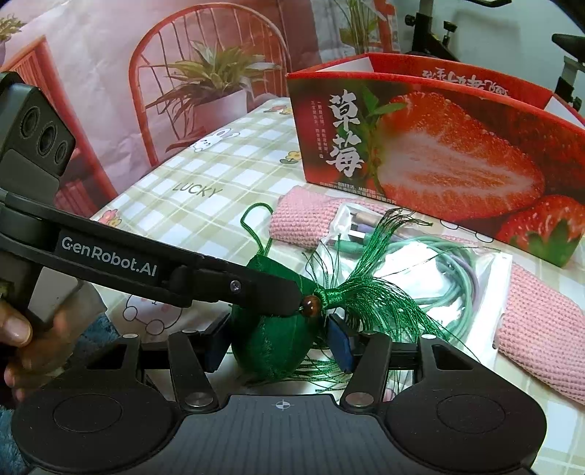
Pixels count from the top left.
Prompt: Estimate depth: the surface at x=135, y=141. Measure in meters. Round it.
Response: 0.51 m

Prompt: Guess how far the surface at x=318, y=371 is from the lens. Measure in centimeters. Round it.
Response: 15 cm

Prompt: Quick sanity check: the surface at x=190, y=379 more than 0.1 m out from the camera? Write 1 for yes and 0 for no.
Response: 0

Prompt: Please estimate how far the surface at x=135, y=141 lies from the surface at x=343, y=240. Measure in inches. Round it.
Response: 21 in

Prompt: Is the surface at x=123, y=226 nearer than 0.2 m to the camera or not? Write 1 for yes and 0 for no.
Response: 0

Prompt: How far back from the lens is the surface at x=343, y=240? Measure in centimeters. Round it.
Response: 20 cm

